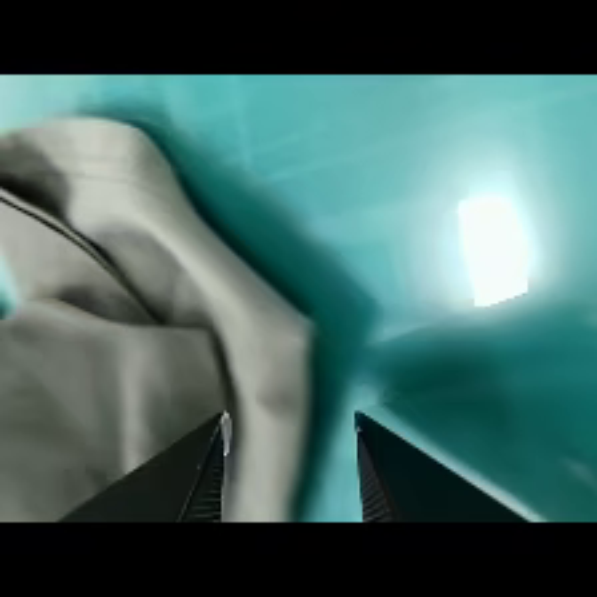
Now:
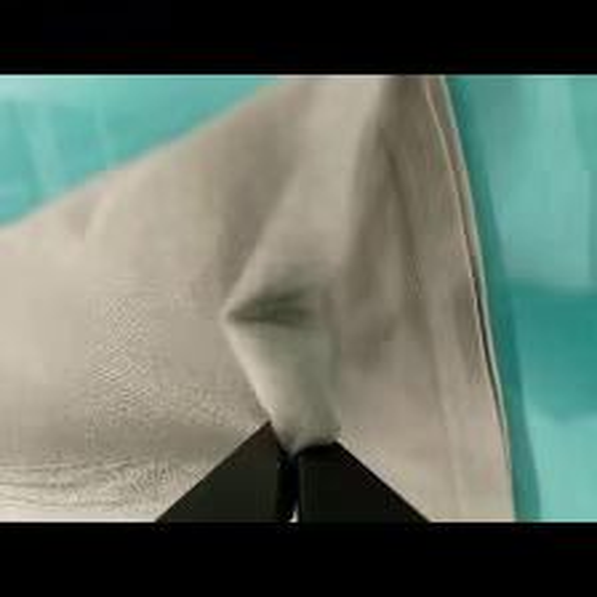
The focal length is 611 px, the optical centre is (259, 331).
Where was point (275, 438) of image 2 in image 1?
on the gripper
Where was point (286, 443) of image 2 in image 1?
on the gripper
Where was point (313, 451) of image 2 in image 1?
on the gripper
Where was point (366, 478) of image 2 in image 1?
on the gripper
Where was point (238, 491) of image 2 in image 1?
on the gripper
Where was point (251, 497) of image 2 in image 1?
on the gripper
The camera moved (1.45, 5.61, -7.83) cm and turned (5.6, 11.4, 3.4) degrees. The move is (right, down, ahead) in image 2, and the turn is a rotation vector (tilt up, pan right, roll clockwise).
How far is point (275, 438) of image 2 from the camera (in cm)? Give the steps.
Match in image 1: it moves with the camera, so can't triangulate
Depth by eye ≈ 17.4 cm
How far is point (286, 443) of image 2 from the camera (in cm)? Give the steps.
Match in image 1: it moves with the camera, so can't triangulate
Depth by eye ≈ 17.6 cm
